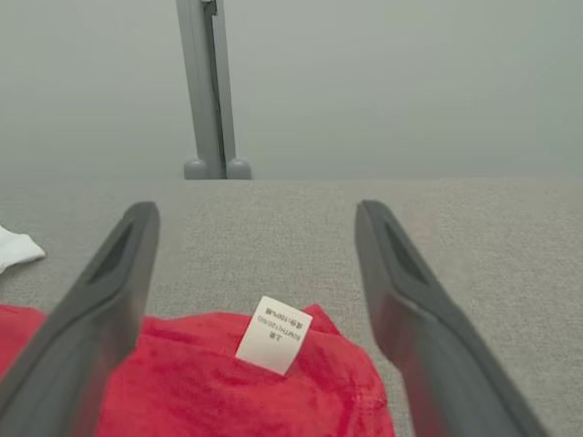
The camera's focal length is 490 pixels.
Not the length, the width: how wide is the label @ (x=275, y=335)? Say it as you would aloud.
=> twenty-six millimetres
